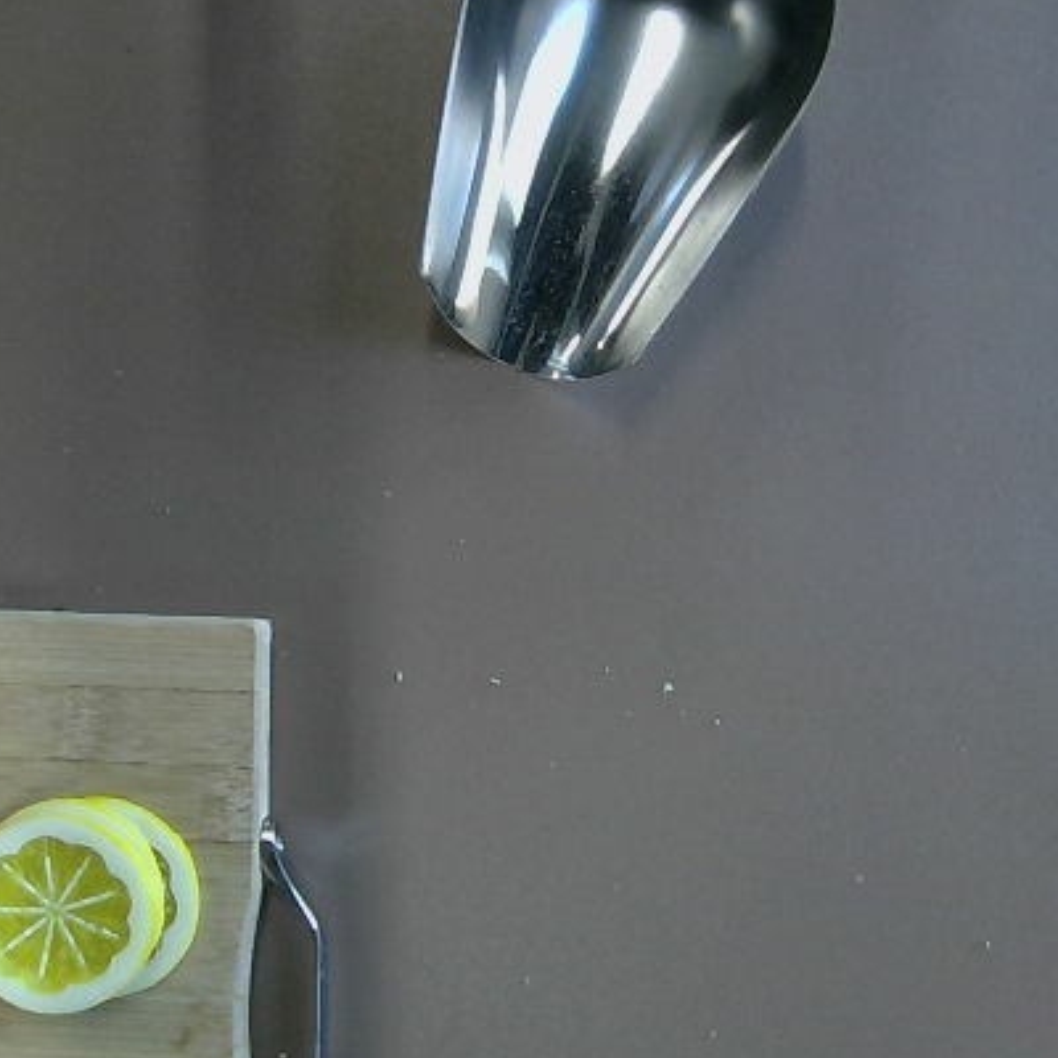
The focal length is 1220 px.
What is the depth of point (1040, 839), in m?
0.36
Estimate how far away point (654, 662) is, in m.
0.37
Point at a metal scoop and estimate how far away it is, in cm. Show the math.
Location: (625, 138)
Opposite edges: (443, 108), (771, 167)
Span in pixels = sqrt((771 - 443)^2 + (167 - 108)^2) = 333 px
Real span: about 9.0 cm
Depth = focal length * real span / span in pixels = 1220 * 9.0 / 333 = 33.0 cm
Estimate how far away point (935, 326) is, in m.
0.36
